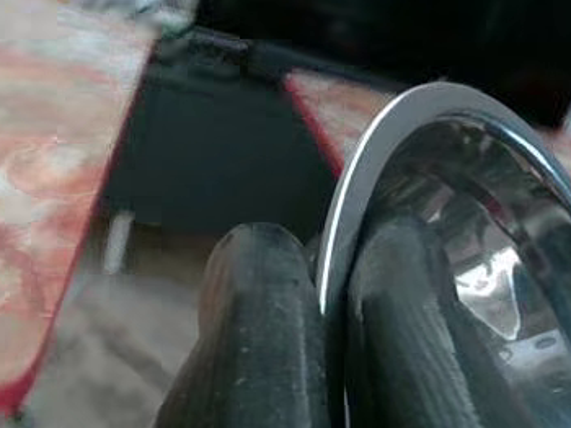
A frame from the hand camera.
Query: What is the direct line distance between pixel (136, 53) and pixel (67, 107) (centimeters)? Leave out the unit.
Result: 28
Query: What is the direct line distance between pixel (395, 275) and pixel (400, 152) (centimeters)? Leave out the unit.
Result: 5
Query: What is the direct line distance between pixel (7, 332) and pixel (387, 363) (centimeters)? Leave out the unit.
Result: 29
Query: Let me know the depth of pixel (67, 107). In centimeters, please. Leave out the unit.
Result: 61
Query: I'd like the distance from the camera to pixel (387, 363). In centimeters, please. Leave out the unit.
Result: 7
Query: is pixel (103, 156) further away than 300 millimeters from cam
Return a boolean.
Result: True
